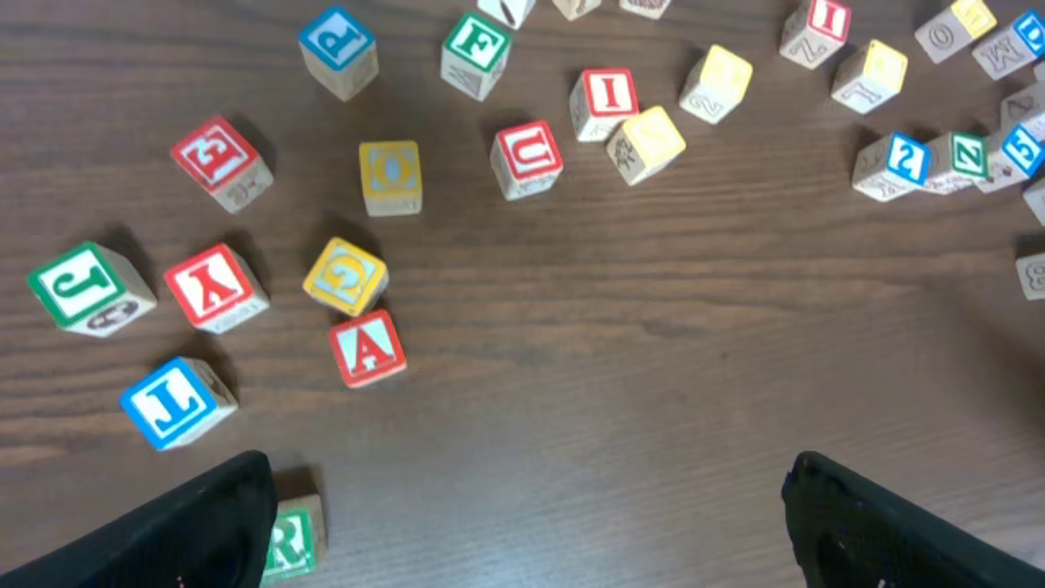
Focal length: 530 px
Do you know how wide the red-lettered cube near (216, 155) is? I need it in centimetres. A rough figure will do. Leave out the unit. 3
